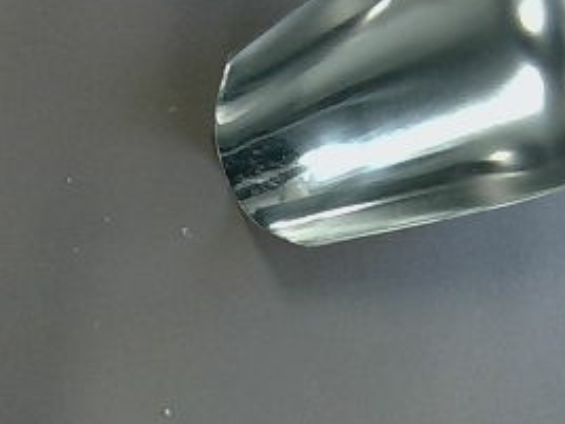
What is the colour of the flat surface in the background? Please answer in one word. Grey
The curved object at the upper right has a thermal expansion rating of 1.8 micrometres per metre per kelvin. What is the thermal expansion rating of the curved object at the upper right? The curved object has a thermal expansion rating of 1.8 micrometres per metre per kelvin.
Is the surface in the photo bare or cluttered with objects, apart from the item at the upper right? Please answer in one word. Bare
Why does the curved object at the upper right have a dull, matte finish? The curved object does not have a matte finish; it is shiny and reflective.
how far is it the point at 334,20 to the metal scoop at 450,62 4.0 centimetres
